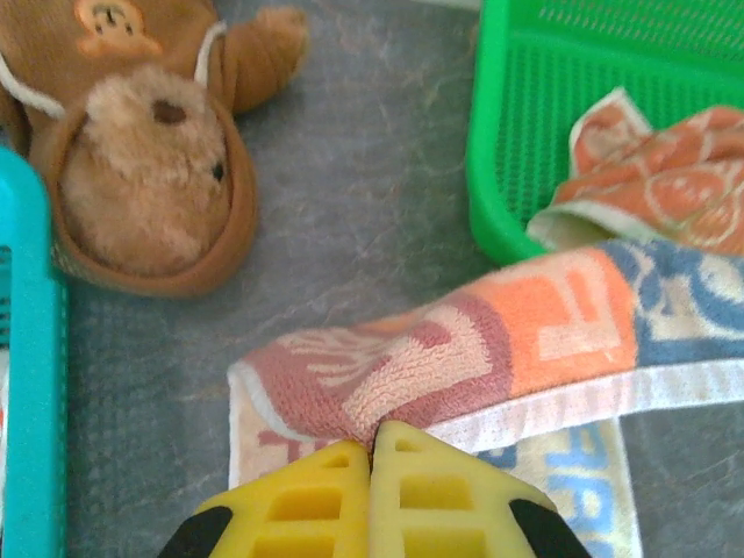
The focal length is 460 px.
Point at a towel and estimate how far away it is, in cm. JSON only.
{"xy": [613, 328], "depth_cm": 13.9}
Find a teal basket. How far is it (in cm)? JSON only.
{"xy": [31, 290], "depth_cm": 18.1}
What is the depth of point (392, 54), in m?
0.35
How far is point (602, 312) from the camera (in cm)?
14.0
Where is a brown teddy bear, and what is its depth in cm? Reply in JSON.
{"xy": [124, 98], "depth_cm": 19.8}
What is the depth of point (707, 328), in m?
0.15
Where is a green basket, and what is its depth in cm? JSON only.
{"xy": [551, 55], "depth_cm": 36.2}
